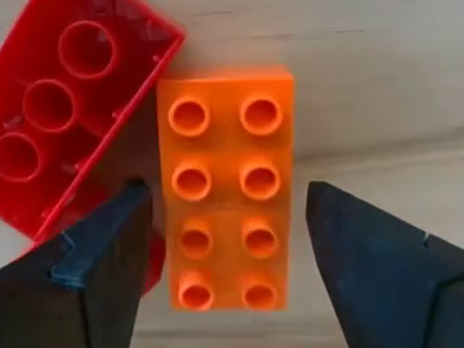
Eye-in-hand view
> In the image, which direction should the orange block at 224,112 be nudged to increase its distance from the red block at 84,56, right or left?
Right.
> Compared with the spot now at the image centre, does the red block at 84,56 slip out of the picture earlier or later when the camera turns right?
Earlier.
